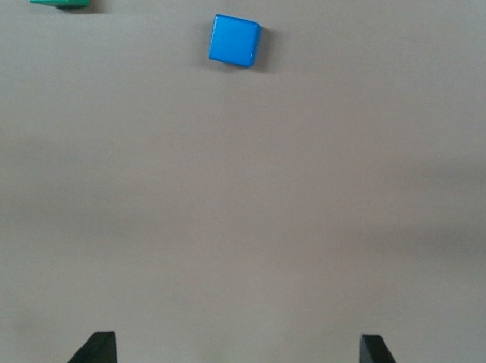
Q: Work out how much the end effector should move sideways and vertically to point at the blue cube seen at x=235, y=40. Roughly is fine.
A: left 25 millimetres, up 199 millimetres
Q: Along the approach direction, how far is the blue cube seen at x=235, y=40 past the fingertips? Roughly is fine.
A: roughly 333 millimetres
